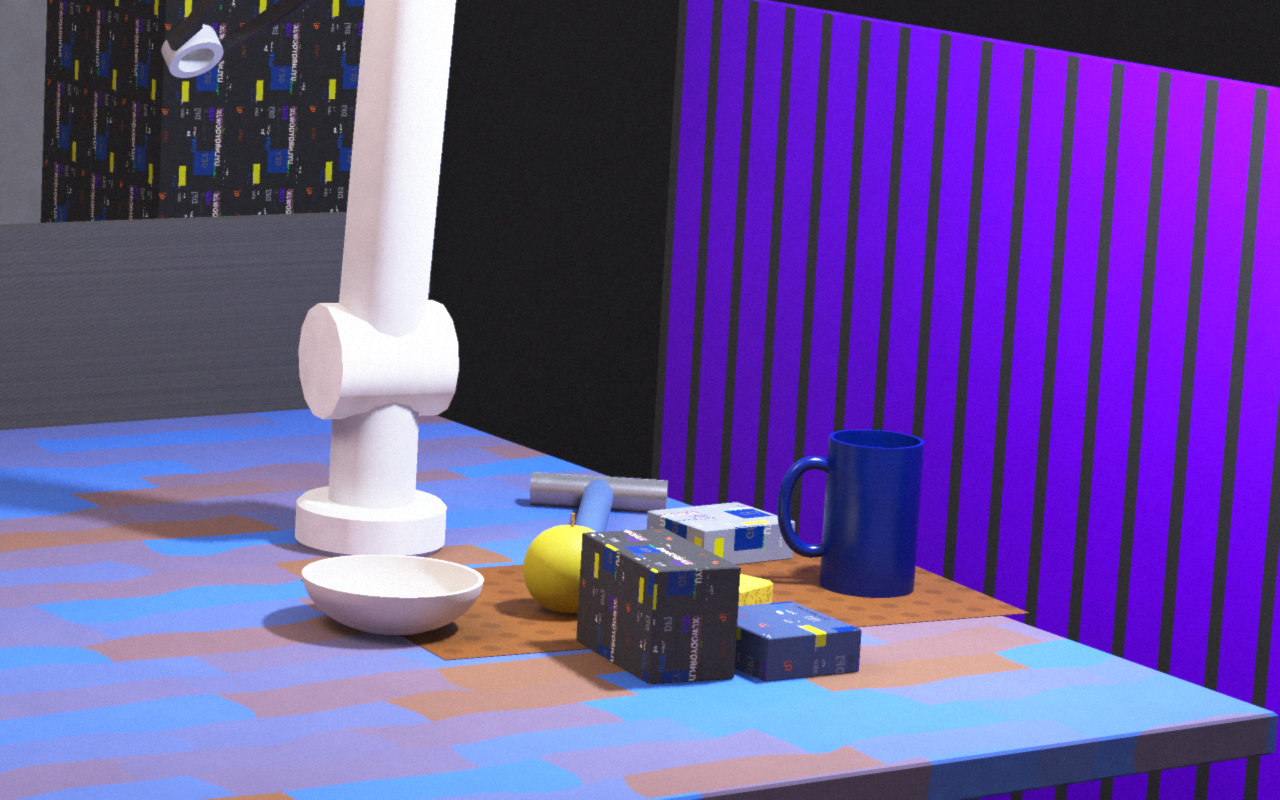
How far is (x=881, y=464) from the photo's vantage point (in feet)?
9.539

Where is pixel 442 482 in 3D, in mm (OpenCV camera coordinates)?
(-163, 68, 3248)

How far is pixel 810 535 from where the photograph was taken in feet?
11.749

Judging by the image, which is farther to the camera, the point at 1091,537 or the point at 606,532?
the point at 1091,537

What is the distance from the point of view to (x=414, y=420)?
297.9 cm

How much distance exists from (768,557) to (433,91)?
0.447m

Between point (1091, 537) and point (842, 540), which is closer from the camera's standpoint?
point (842, 540)

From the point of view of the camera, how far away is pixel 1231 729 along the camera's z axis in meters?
2.642

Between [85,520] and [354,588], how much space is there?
0.328 m

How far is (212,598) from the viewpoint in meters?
2.810

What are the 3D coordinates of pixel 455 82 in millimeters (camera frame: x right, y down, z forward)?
(-343, -589, 7297)

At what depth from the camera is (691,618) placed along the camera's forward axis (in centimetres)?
264.4

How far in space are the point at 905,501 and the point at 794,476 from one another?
0.278 ft

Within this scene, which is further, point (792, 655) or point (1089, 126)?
point (1089, 126)

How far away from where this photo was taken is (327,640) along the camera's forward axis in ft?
8.892

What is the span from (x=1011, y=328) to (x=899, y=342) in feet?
0.503

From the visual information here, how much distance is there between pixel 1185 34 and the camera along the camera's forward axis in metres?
6.280
